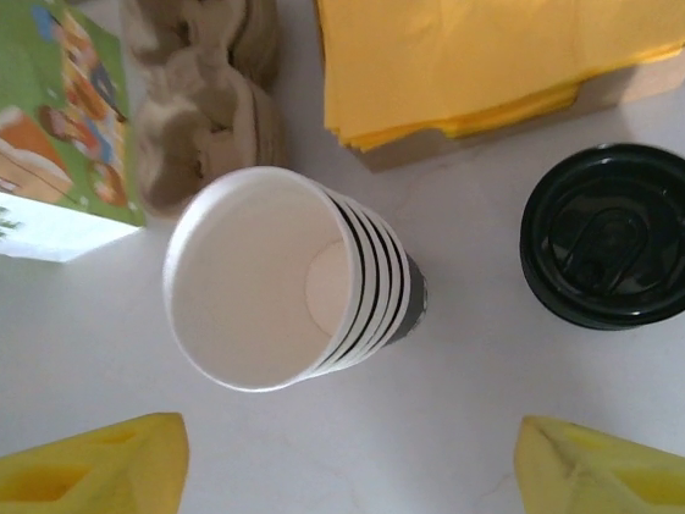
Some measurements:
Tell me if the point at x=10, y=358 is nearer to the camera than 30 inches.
Yes.

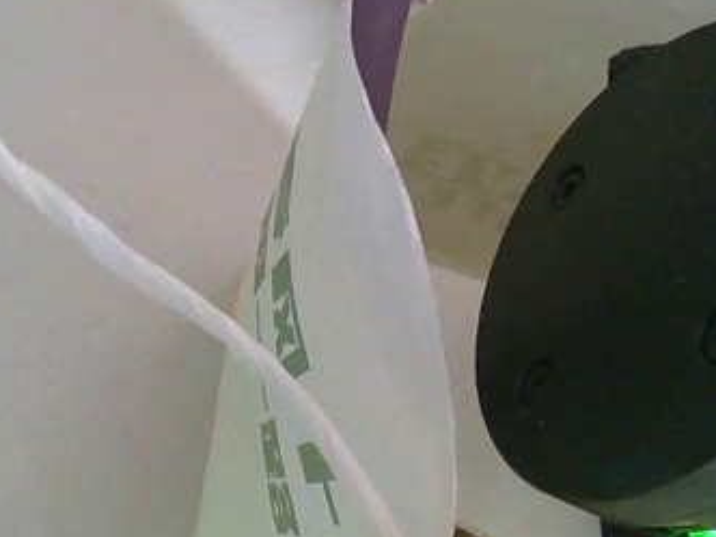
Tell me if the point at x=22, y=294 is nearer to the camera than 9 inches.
No.

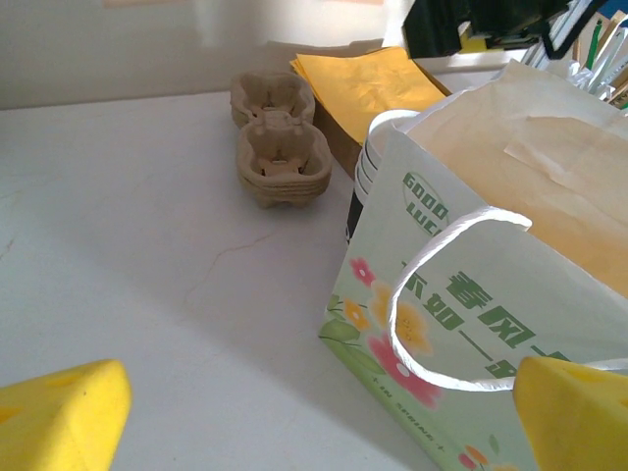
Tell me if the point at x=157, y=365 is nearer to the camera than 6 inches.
No.

